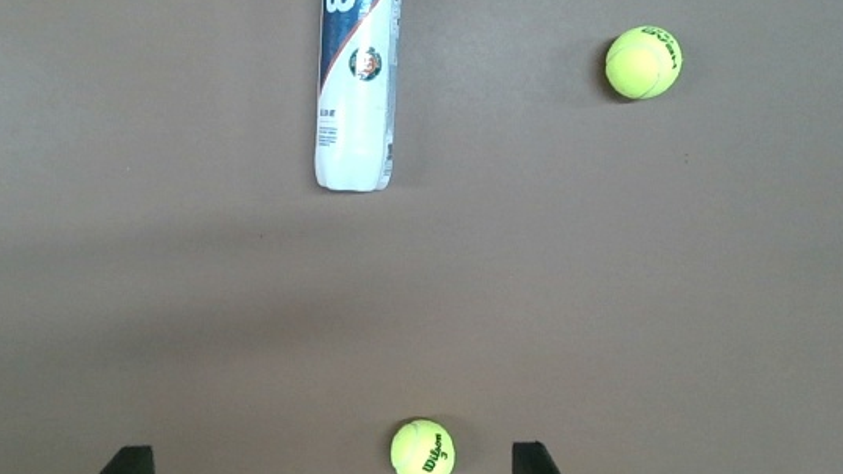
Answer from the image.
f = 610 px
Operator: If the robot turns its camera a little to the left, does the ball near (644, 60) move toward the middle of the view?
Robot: no
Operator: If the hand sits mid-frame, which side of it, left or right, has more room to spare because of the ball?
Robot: left
